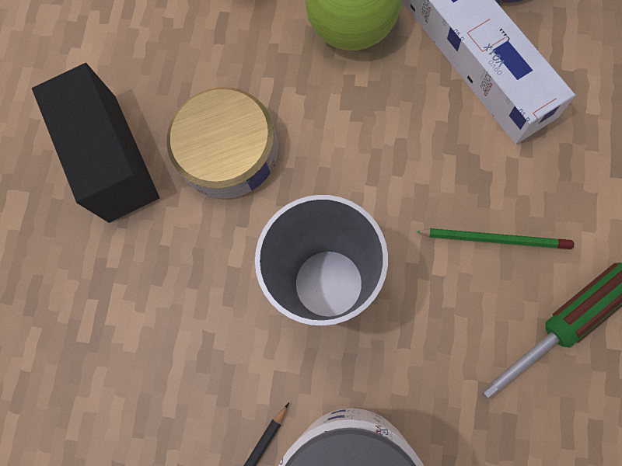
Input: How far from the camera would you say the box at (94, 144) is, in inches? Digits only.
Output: 16.7
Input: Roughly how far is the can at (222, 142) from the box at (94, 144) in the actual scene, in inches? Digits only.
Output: 3.7
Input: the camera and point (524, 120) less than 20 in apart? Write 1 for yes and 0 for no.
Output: 1
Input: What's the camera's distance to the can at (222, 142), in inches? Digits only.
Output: 17.4
